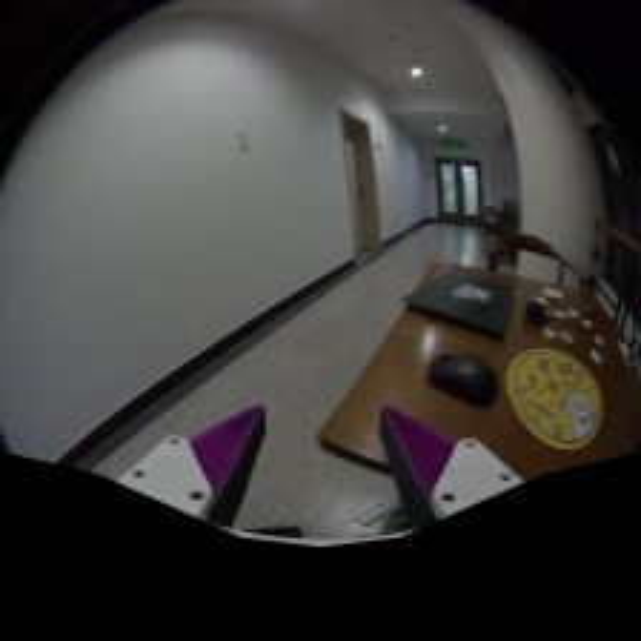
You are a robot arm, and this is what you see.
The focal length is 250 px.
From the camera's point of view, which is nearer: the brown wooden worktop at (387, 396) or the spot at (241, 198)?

brown wooden worktop at (387, 396)

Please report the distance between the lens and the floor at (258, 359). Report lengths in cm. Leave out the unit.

170.2

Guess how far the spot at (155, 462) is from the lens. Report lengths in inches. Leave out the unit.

2.8

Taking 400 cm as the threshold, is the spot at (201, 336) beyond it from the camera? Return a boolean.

False

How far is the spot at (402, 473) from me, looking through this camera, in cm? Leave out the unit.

9.3

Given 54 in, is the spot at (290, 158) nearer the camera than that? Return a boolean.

False

